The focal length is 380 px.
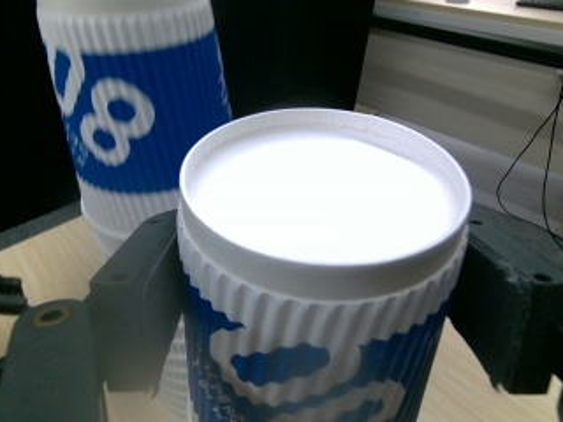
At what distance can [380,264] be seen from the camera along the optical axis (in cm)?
6.0

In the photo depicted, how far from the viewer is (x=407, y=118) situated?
1753 millimetres

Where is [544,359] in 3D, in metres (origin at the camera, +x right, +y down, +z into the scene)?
(0.051, 0.029, 0.074)

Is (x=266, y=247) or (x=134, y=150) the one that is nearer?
(x=266, y=247)

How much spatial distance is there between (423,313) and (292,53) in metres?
1.53

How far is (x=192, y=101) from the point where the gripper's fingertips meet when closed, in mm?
76

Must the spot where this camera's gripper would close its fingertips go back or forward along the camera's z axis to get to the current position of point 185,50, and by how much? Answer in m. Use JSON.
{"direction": "forward", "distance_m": 0.028}

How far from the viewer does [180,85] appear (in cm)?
14.4

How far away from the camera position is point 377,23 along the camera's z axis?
1314mm

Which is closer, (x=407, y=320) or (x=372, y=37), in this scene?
(x=407, y=320)

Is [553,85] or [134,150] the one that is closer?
[134,150]

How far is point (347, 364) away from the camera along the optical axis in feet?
0.22

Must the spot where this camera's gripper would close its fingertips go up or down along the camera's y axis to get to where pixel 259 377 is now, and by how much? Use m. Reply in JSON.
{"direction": "down", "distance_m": 0.022}

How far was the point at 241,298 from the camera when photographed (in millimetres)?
65

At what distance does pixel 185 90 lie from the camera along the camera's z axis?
14.6cm

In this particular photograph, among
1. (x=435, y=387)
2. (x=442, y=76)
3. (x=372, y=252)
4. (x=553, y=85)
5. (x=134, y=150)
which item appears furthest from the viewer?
(x=442, y=76)

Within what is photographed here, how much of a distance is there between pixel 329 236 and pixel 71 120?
0.13 m

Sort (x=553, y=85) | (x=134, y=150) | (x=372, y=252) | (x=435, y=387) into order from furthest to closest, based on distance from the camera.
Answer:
(x=553, y=85)
(x=435, y=387)
(x=134, y=150)
(x=372, y=252)

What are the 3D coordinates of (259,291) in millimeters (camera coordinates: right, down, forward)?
(-4, 13, 63)

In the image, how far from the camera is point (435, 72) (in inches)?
62.33

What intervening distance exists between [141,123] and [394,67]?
1.75m

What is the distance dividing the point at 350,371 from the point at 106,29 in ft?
0.43

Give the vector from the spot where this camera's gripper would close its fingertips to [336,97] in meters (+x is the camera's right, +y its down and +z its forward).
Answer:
(0.224, -0.482, 1.487)

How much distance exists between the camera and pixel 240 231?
6.7 cm

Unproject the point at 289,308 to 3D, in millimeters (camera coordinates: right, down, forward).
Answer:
(1, 16, 62)

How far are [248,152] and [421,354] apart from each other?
55 mm

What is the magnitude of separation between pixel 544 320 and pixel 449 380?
371 millimetres
